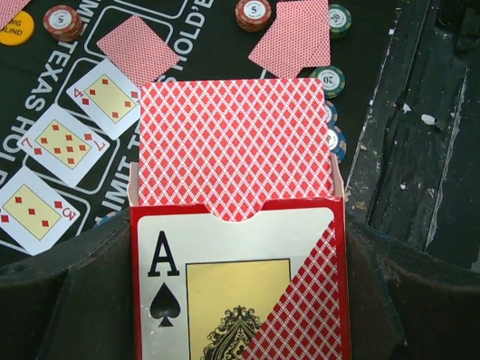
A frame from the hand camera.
Query: Pretend the robot grabs the yellow marker seen at <18, 31> and brings it to the red card box seen at <302, 340>. Does the gripper carry it left or right in the frame? Return JSON.
Result: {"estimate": "right"}
Query: The yellow marker seen at <18, 31> is fixed in place. Closer to the camera or farther from it: which way does the red card box seen at <302, 340> have to go to reach it? Return JSON.
Result: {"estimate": "farther"}
Query: Relative to the photo, should the yellow marker seen at <18, 31> be pushed down or up so it arrives at the red card box seen at <302, 340>? Return JSON.
Result: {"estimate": "down"}
Query: Is the yellow marker seen at <18, 31> too wide to fit in the gripper, which opens to 2 cm? Return JSON.
Result: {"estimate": true}
